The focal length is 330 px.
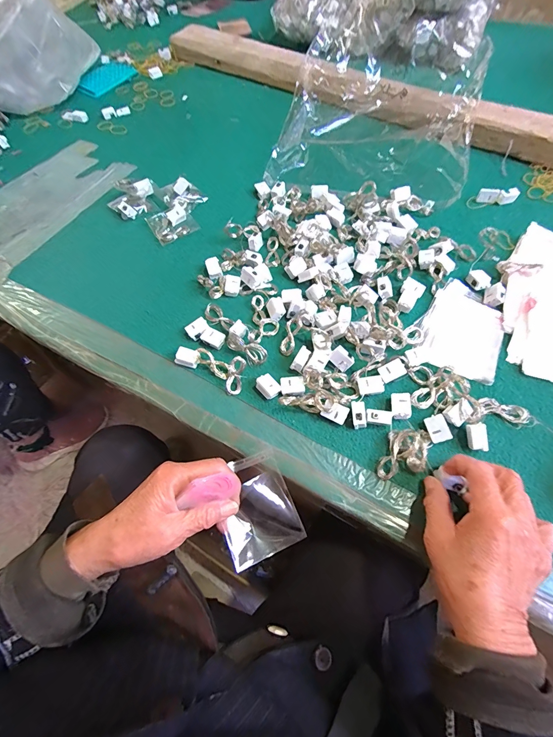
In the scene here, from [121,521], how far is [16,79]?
0.927m

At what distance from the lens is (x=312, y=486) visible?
34.0cm

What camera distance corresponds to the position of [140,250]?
0.516 meters

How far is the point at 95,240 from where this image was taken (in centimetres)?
53.1

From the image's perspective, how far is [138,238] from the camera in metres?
0.526

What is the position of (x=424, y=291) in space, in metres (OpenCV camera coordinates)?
(0.192, -0.099, 0.431)

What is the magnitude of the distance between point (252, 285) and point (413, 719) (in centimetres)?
47.1

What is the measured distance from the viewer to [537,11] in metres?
1.676

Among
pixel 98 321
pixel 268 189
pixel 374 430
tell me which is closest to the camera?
pixel 374 430

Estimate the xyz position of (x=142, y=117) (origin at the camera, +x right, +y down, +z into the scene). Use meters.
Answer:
(-0.282, -0.527, 0.705)

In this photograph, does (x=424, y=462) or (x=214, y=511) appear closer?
(x=214, y=511)

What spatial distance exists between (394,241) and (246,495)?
395 mm

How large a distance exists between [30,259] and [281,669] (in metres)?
0.631

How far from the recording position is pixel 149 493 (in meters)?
0.270

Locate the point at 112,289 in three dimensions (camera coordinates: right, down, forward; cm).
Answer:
(-24.0, -11.6, 49.2)

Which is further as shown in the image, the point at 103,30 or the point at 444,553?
the point at 103,30

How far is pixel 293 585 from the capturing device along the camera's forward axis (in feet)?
1.316

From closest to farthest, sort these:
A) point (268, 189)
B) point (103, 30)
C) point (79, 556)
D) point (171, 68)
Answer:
point (79, 556), point (268, 189), point (171, 68), point (103, 30)

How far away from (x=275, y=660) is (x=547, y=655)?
0.819 meters

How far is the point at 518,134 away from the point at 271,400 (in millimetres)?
591

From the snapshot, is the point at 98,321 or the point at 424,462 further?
the point at 98,321

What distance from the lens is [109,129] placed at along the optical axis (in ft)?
2.242

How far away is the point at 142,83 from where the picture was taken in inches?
29.67
